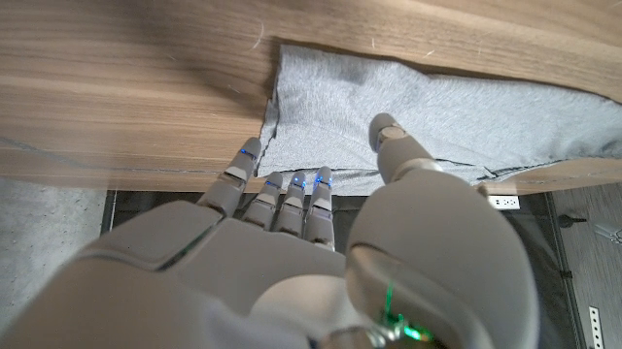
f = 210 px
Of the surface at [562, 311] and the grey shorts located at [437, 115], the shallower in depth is the grey shorts located at [437, 115].
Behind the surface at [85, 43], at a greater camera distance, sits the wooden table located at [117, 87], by 41mm.
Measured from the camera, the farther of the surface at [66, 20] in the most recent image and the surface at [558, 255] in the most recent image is the surface at [558, 255] in the most recent image.
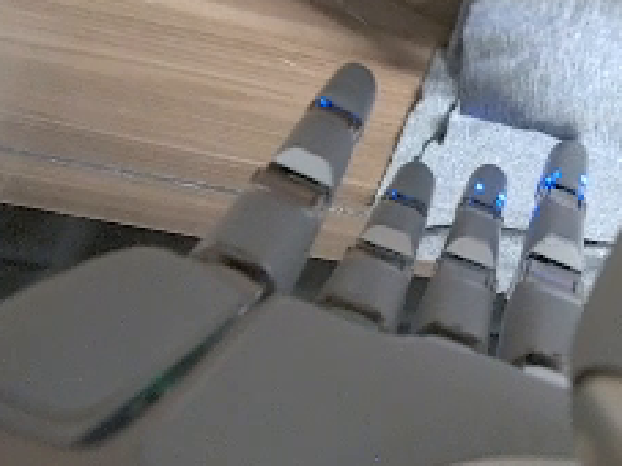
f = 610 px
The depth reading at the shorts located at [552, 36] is 149mm.
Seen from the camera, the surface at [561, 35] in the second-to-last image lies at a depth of 130mm.
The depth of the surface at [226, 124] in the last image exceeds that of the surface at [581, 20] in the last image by 190mm.
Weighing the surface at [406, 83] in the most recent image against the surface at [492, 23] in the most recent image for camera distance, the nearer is the surface at [492, 23] in the most recent image.
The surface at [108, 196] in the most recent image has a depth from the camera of 599mm.
